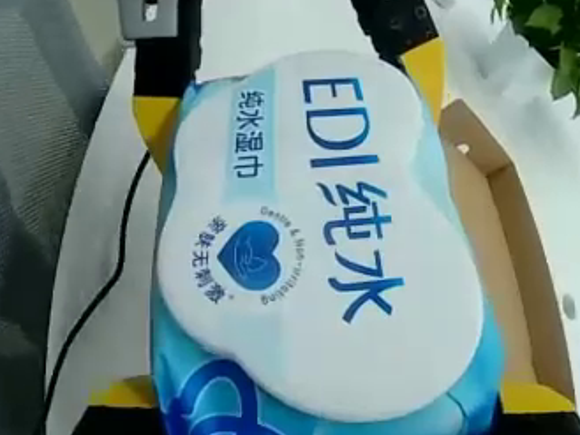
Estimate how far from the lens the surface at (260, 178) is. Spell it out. Nine centimetres.
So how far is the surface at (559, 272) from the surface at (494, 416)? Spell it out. Fifty centimetres.
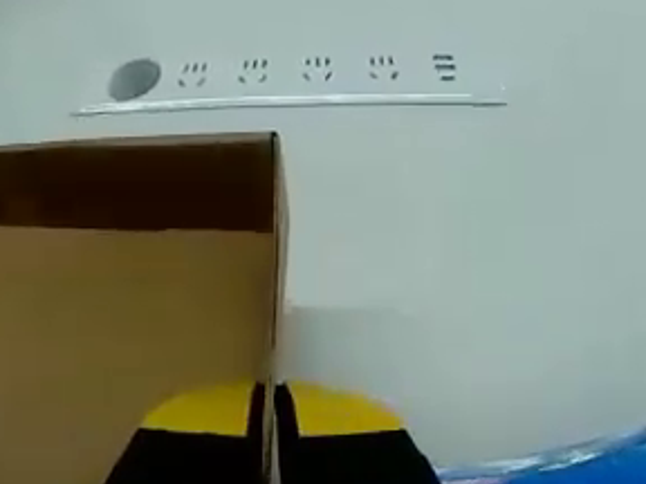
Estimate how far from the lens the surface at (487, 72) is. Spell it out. Twenty-nine centimetres.
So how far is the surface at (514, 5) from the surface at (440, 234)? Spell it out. Twenty-two centimetres.
